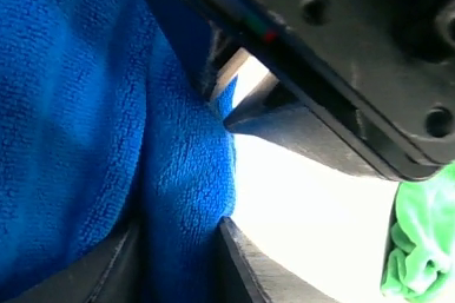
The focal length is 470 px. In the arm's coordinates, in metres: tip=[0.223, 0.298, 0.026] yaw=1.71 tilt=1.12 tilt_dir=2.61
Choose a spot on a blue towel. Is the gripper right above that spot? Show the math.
Blue towel: at (178, 238)
Going straight down, the gripper lands at: (177, 229)
Offset right in the image: about -0.011 m
Offset up in the image: about 0.001 m
Image right, in the arm's axes = (cos(yaw), sin(yaw)) = (cos(1.71), sin(1.71)) = (-0.139, 0.990)
Image up, in the arm's axes = (-sin(yaw), cos(yaw)) = (-0.990, -0.139)
Move = offset right * image right + offset up * image up = -0.011 * (-0.139, 0.990) + 0.001 * (-0.990, -0.139) = (0.001, -0.011) m
New position = tip + move = (0.223, 0.298) + (0.001, -0.011) = (0.224, 0.287) m
Distance to move = sqrt(0.001^2 + (-0.011)^2) = 0.011 m
Lined up (within 0.02 m)? 0.011 < 0.02, so yes
